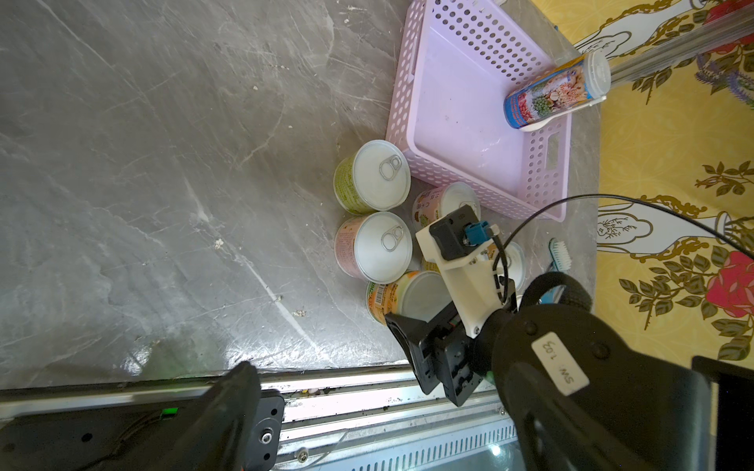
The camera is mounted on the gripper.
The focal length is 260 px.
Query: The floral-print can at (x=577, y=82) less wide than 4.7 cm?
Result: No.
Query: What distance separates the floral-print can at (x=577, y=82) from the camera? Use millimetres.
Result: 407
